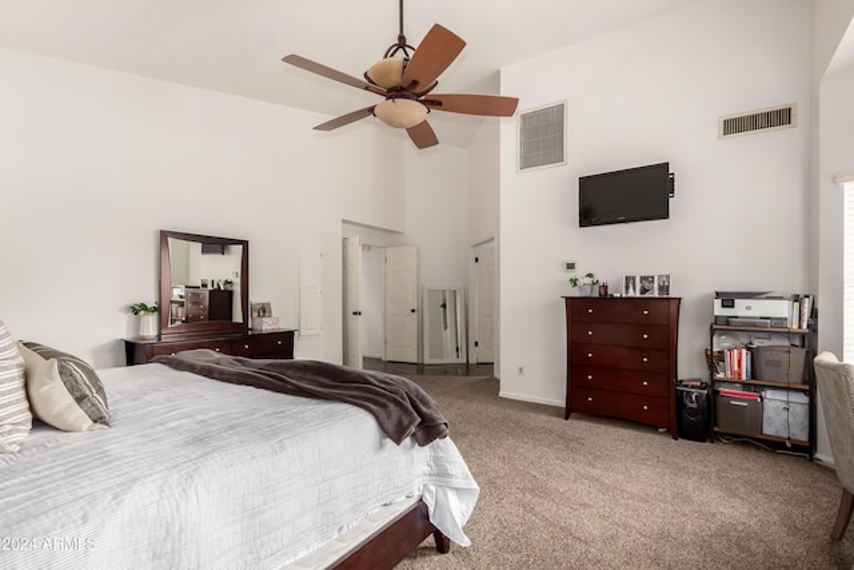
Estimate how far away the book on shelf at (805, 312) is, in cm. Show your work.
Edge pixels: (808, 295), (802, 329)
True size ≈ 25.5 cm
Apparent size = sqrt((808 - 802)^2 + (329 - 295)^2) = 35 px
Focal length ≈ 430 px
Depth = focal length * true size / apparent size = 430 * 25.5 / 35 = 313.3 cm
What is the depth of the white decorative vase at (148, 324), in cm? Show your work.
Edge pixels: (148, 312), (148, 339)
True size ≈ 25.8 cm
Apparent size = 339 - 312 = 27 px
Depth = focal length * true size / apparent size = 430 * 25.8 / 27 = 410.9 cm
